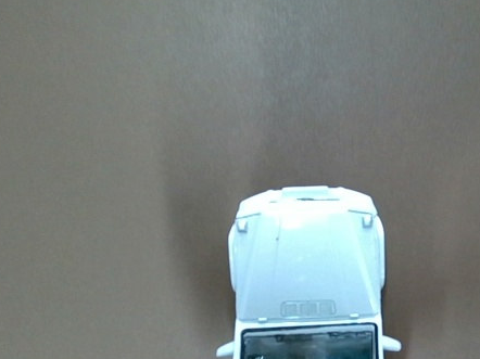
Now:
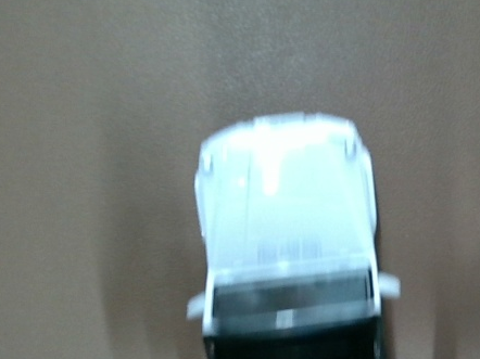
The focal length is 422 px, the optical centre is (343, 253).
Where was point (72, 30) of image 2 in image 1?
[130, 36]
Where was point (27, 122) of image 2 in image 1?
[81, 114]
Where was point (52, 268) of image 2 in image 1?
[89, 247]
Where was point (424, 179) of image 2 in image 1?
[433, 202]
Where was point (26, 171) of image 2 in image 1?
[75, 158]
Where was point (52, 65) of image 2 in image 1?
[109, 65]
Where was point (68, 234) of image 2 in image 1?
[107, 219]
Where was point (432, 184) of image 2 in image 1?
[441, 207]
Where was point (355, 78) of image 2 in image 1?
[381, 104]
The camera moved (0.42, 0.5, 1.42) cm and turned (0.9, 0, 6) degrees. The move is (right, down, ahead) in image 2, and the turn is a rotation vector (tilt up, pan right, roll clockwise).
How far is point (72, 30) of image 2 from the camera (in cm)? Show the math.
In image 1: (130, 36)
Lens distortion: small
With the camera's turn undone = (130, 36) rotated by (-0.9, 0, -6) degrees = (111, 67)
Shift in x = 111 - 72 = 39 px
Pixels from centre = 111 - 343 = -232 px
Depth = (focal length * move right - pixels from centre * move ahead) / shift = (422 * 0.42 - (-232) * 1.42) / 39 = (177.24 - (-329.44)) / 39 = 506.68 / 39 = 13.0 cm
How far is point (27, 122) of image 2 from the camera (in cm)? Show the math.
In image 1: (81, 114)
Lens distortion: small
With the camera's turn undone = (81, 114) rotated by (-0.9, 0, -6) degrees = (69, 149)
Shift in x = 69 - 27 = 42 px
Pixels from centre = 69 - 343 = -274 px
Depth = (focal length * move right - pixels from centre * move ahead) / shift = (422 * 0.42 - (-274) * 1.42) / 42 = (177.24 - (-389.08)) / 42 = 566.32 / 42 = 13.5 cm
